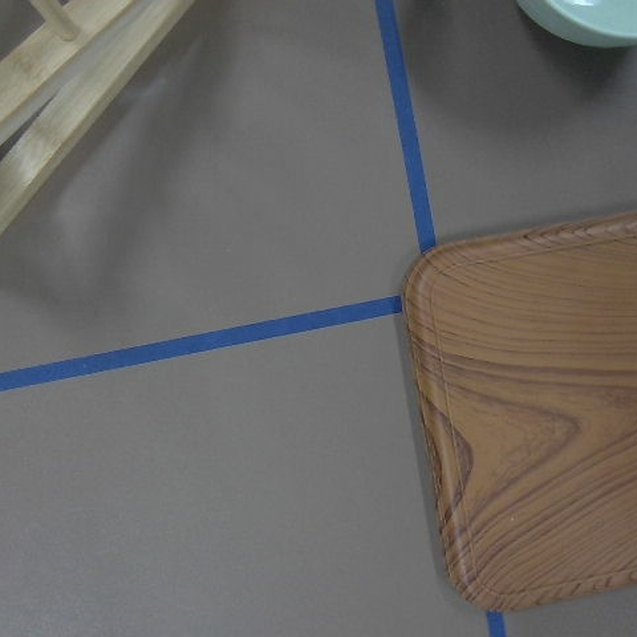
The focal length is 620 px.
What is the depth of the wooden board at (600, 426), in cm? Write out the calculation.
Actual size ≈ 21.3 cm
Opposite edges: (568, 225), (625, 584)
Apparent size = √((625 - 568)² + (584 - 225)²) = 363 px
Distance = focal length × actual size / apparent size = 620 × 21.3 / 363 = 36.4 cm
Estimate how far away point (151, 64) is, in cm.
34.4
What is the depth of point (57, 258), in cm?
34.5
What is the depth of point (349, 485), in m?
0.361
